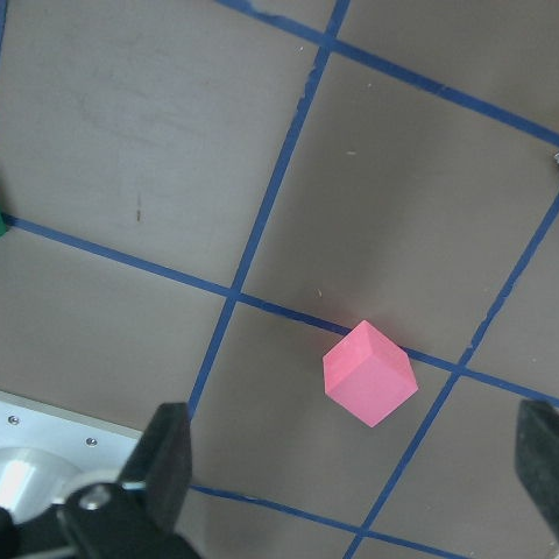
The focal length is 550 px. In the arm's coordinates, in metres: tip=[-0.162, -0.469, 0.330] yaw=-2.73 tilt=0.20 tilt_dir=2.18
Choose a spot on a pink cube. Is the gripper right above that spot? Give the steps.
Pink cube: pixel (369, 377)
Spot straight below the gripper: (319, 173)
Gap right in the image ≈ 0.039 m
Gap up in the image ≈ -0.171 m
Image right, in the arm's axes = (cos(yaw), sin(yaw)) = (cos(-2.73), sin(-2.73)) = (-0.916, -0.400)
Image up, in the arm's axes = (-sin(yaw), cos(yaw)) = (0.400, -0.916)
Move = gap right * image right + gap up * image up = 0.039 * (-0.916, -0.400) + (-0.171) * (0.400, -0.916) = (-0.104, 0.141) m
Target = tip + move = (-0.162, -0.469) + (-0.104, 0.141) = (-0.266, -0.328) m
Length of the move = sqrt((-0.104)^2 + 0.141^2) = 0.175 m
Lined up (within 0.02 m)? 0.175 >= 0.02, so no
